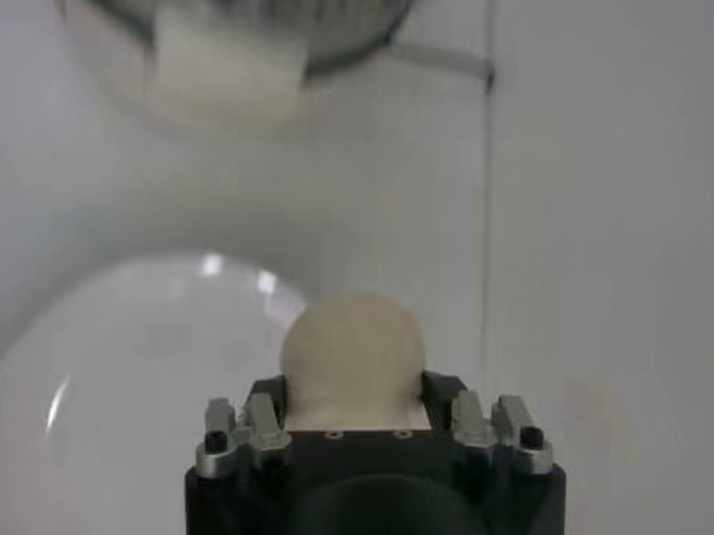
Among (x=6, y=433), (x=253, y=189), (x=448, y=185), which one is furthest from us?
(x=448, y=185)

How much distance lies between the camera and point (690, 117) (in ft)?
1.280

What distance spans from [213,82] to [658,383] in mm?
392

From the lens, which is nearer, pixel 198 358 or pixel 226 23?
pixel 226 23

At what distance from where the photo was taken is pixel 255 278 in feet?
1.427

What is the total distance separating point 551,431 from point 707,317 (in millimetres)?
180

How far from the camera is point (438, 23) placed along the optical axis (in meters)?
0.569

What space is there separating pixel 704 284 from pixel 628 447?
5.73 inches

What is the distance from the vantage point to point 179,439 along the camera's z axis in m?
0.415

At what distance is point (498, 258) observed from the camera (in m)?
0.561

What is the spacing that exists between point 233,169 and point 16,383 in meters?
0.256

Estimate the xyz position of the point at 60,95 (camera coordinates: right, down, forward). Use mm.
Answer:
(-255, -148, 399)

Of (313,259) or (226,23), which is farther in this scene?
(313,259)

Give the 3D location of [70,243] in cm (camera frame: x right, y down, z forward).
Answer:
(-24.4, -2.0, 39.4)

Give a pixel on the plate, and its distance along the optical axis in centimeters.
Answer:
(85, 378), 38.4 centimeters

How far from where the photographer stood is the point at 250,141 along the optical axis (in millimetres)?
467

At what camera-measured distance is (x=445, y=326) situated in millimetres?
546

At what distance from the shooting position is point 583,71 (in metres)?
0.480

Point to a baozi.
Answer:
[352,346]
